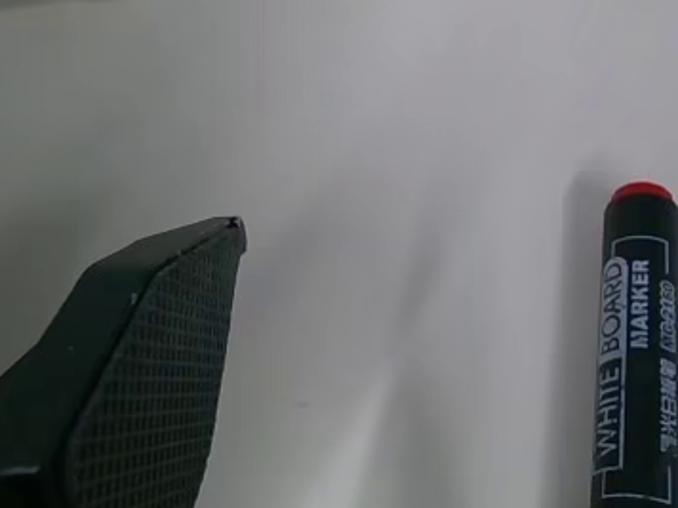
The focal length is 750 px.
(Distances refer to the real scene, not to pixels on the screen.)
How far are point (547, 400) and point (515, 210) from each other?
50 mm

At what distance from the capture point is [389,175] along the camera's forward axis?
190 millimetres

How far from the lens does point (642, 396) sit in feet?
0.48

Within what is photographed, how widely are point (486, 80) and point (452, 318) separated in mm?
75

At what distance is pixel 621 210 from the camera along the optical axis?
171mm

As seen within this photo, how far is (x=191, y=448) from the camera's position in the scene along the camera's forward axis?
0.08 m

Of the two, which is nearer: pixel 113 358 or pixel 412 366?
pixel 113 358

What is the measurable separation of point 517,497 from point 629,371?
0.04 metres

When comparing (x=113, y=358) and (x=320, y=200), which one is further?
(x=320, y=200)

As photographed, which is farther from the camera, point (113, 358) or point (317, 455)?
point (317, 455)

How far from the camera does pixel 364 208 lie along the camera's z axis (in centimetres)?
18.5

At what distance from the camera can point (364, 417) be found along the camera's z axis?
16.1cm

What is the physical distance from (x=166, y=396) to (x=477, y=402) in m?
0.10

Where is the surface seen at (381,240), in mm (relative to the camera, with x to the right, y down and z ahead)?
(11, -3, 182)

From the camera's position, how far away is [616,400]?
0.483 ft

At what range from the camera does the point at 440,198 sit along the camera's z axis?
0.19 meters

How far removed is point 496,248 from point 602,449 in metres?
0.06

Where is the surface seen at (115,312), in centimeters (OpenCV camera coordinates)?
(-2.0, 0.5, 7.1)

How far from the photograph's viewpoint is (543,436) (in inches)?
6.40

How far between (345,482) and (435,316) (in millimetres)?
43

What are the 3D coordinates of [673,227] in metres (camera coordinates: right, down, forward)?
(0.078, -0.006, 0.168)
